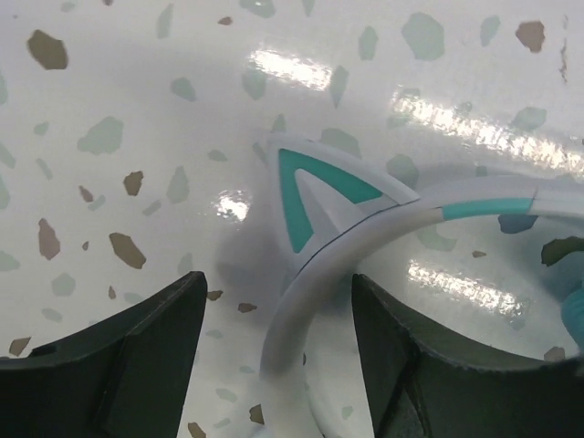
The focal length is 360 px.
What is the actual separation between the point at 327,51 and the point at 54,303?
0.182 metres

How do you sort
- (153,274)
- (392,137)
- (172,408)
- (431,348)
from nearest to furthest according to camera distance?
(431,348)
(172,408)
(392,137)
(153,274)

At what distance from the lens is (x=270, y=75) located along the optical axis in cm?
13.9

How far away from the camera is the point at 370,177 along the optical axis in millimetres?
111

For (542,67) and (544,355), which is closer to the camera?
(542,67)

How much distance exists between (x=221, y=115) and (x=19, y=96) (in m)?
0.095

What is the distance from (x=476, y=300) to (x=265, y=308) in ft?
0.304

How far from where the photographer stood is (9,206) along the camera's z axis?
173 mm

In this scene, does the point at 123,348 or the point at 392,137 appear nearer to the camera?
the point at 123,348

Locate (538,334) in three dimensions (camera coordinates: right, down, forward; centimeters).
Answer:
(10.2, 4.8, 14.9)

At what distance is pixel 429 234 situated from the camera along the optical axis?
145 millimetres

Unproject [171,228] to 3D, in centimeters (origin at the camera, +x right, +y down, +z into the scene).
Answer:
(-5.8, 0.3, 16.3)

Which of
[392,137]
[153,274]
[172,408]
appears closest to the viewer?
[172,408]

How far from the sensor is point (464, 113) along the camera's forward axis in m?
0.132

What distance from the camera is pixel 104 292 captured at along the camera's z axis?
6.98 inches

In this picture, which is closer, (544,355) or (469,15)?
(469,15)

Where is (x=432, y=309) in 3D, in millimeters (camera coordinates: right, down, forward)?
(58, 38, 153)

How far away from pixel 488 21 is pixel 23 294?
0.808ft

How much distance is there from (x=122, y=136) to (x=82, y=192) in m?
0.035

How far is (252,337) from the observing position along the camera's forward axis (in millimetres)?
170

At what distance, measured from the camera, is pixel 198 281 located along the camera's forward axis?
0.139 metres

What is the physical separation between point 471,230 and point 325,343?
81 millimetres

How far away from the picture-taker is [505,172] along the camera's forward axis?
0.443ft
